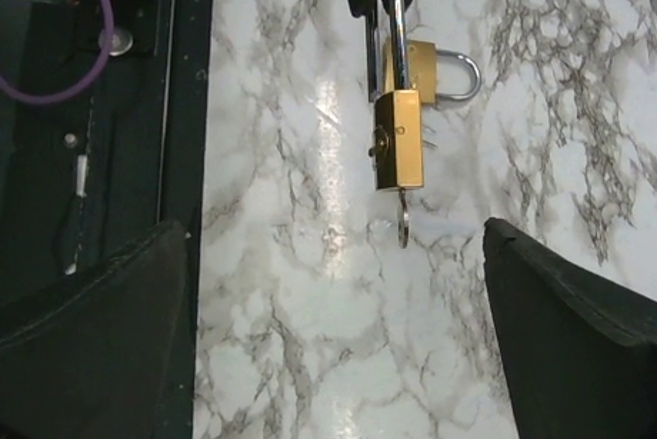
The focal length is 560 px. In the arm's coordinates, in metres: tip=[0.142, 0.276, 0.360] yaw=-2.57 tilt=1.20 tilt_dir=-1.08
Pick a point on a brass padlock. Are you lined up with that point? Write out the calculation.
Brass padlock: at (396, 149)
Where the gripper would land if lowered straight down: (270, 312)
Gap right in the image ≈ 0.017 m
Gap up in the image ≈ 0.022 m
Image right, in the arm's axes = (cos(yaw), sin(yaw)) = (cos(-2.57), sin(-2.57)) = (-0.841, -0.541)
Image up, in the arm's axes = (-sin(yaw), cos(yaw)) = (0.541, -0.841)
Move = gap right × image right + gap up × image up = 0.017 × (-0.841, -0.541) + 0.022 × (0.541, -0.841) = (-0.002, -0.028) m
New position = tip + move = (0.142, 0.276) + (-0.002, -0.028) = (0.140, 0.248) m
Length of the move = √((-0.002)² + (-0.028)²) = 0.028 m
Lined up (within 0.02 m)? 0.028 ≥ 0.02, so no
